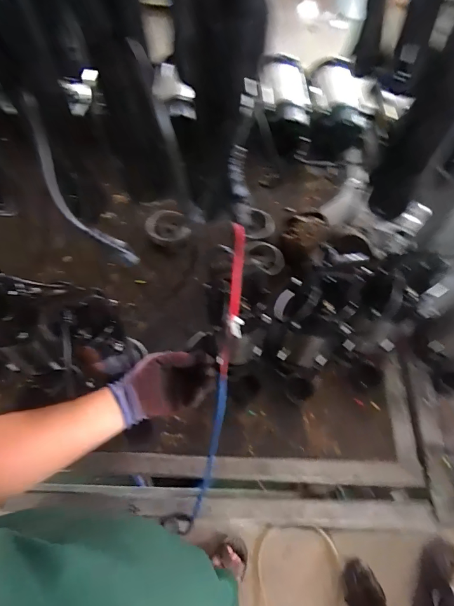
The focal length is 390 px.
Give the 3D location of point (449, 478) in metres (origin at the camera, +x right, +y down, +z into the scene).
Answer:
(0.385, 0.303, 0.672)

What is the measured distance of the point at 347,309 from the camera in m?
0.565

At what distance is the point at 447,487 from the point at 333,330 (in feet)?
1.207

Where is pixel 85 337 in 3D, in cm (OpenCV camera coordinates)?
(-19.0, 4.6, 51.7)

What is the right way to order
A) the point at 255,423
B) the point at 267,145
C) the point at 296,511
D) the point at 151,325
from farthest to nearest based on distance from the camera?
the point at 267,145 → the point at 151,325 → the point at 255,423 → the point at 296,511

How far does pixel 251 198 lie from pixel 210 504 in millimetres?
730

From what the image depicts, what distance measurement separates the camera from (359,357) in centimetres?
75.3

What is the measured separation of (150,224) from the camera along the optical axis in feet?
2.975

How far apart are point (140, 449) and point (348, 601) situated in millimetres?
962

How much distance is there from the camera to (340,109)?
3.166 feet

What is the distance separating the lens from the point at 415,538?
4.212 ft

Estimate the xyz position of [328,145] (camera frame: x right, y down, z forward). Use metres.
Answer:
(0.275, -0.424, 1.048)

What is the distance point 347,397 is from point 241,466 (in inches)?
9.48

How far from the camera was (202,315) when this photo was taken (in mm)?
818

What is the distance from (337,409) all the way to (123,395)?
1.325 ft

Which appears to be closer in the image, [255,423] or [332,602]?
[255,423]

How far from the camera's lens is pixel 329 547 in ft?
4.043

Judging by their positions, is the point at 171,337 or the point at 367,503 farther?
the point at 171,337

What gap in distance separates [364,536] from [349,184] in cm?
119.0

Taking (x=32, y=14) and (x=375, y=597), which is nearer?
(x=32, y=14)

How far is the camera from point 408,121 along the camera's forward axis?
43.9 cm

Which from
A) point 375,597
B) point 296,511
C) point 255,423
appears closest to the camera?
point 296,511

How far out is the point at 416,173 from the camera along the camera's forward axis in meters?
0.498
